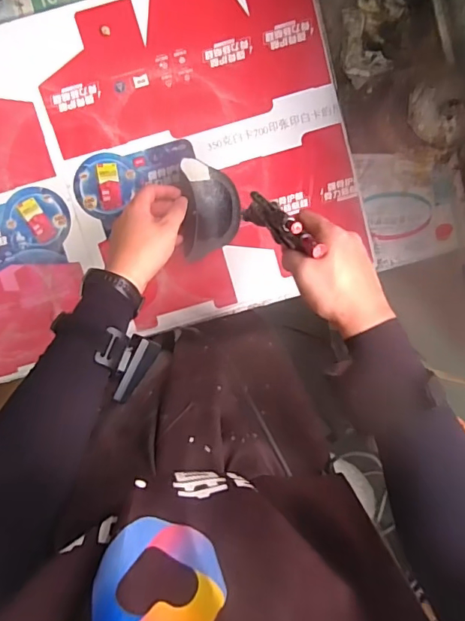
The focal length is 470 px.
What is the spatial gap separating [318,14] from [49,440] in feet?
2.009

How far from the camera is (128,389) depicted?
505 mm

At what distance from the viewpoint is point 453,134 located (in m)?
0.546

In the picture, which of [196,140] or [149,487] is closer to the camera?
[149,487]

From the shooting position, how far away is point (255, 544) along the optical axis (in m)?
0.301

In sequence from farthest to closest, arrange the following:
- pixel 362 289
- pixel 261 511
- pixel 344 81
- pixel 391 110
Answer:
pixel 344 81 > pixel 391 110 > pixel 362 289 > pixel 261 511

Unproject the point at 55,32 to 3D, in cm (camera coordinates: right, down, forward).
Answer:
(-23.7, -37.2, 57.7)

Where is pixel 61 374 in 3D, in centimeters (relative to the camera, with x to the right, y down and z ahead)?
(-16.4, 5.7, 46.0)

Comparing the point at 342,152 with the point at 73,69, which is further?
the point at 342,152

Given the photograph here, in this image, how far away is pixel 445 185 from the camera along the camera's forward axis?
2.278 feet

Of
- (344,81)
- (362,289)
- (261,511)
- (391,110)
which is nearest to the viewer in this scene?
(261,511)

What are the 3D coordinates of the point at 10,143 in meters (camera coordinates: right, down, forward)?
(-0.308, -0.233, 0.618)

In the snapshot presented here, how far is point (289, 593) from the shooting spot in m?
0.279

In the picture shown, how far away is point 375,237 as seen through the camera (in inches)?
27.56

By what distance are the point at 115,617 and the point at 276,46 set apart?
63.3 centimetres

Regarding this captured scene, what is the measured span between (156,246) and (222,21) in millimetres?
342

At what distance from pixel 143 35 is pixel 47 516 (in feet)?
1.864

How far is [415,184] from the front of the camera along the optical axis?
672 millimetres

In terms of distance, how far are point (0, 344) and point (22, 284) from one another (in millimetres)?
100

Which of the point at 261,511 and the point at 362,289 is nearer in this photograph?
the point at 261,511

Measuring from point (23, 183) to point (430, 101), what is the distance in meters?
0.538

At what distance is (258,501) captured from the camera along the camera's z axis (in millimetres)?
331

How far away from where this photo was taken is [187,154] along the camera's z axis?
640 millimetres
